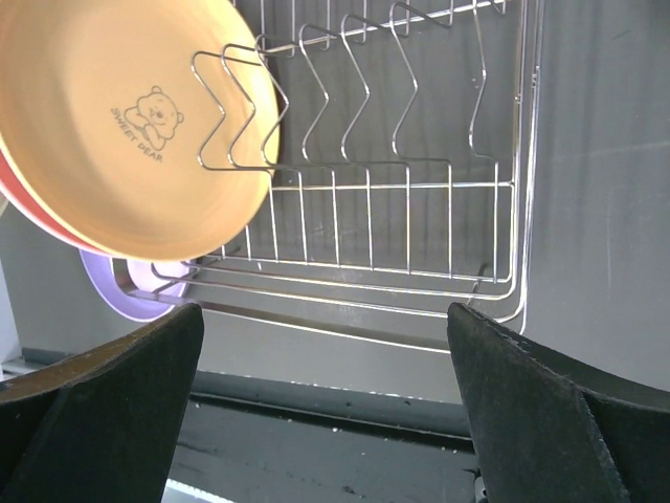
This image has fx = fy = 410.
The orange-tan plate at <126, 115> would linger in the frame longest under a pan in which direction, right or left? left
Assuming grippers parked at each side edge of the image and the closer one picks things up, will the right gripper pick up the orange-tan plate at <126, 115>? no
